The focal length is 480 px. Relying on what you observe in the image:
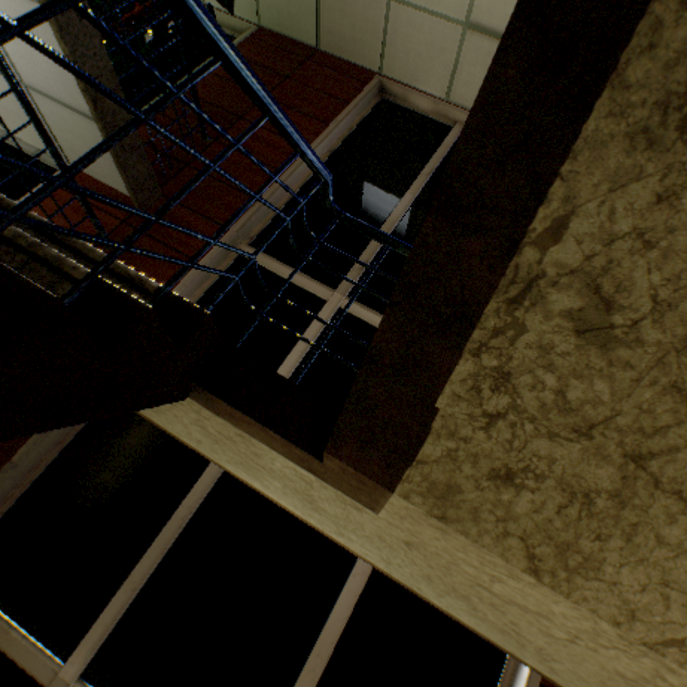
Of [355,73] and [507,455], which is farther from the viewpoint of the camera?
[355,73]

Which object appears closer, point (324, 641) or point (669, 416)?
point (669, 416)

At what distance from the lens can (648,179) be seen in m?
0.92

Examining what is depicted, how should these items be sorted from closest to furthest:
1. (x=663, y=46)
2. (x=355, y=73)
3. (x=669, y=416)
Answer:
(x=663, y=46), (x=669, y=416), (x=355, y=73)

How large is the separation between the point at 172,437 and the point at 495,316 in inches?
141

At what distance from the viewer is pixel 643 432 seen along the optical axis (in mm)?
1141

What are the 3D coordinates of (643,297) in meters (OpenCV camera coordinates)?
(0.65, -0.10, 1.02)

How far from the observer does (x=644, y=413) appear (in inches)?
44.1

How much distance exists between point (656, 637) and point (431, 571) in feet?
3.67

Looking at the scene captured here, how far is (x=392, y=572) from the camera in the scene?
3.25m

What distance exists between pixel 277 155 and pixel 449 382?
15.9ft

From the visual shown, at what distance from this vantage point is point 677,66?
83 centimetres

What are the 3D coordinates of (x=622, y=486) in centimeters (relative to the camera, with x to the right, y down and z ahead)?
(70, 35, 122)

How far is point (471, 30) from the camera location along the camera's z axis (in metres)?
5.16

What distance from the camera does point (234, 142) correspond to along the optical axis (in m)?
1.48

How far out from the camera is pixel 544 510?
4.39 ft

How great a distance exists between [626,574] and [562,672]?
1.83m

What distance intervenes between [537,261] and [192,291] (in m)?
4.11

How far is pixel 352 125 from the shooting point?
5.97 meters

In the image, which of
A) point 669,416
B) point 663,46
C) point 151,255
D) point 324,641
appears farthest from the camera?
point 324,641

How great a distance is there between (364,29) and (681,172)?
619 cm

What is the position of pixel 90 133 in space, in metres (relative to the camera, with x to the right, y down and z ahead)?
(-2.37, -1.99, 4.38)

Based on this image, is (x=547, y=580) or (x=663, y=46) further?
(x=547, y=580)
